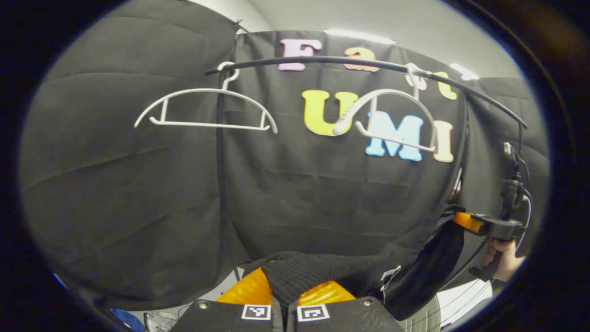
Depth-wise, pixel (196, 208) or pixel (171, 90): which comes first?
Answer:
Pixel (171, 90)
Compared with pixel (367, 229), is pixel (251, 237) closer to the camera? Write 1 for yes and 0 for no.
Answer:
0
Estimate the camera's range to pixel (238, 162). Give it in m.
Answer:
Approximately 1.115 metres
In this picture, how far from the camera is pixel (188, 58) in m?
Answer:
Approximately 0.685 metres
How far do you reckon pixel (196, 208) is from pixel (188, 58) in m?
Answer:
Approximately 0.995 metres
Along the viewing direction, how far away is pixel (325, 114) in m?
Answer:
Approximately 1.048 metres
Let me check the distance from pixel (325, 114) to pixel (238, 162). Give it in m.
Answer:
Approximately 0.654 metres
